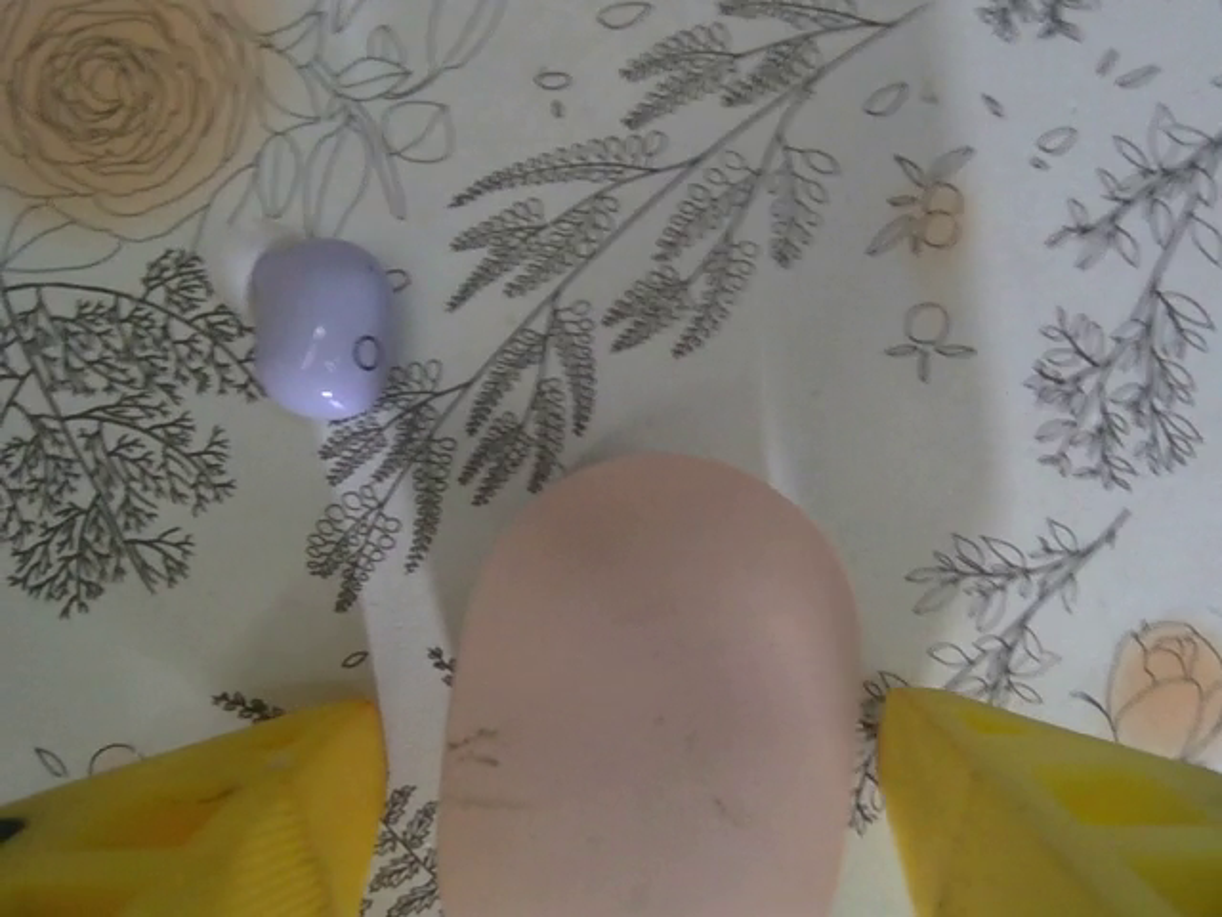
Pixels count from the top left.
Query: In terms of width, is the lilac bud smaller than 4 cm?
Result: yes
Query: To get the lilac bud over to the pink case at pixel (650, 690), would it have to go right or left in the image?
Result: right
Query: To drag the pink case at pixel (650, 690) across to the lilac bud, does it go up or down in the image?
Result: up
